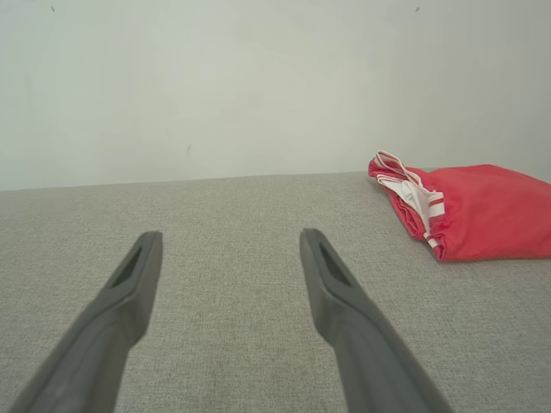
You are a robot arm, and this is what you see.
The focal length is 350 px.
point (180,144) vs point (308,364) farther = Point (180,144)
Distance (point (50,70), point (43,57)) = 1 in
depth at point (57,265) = 11 in
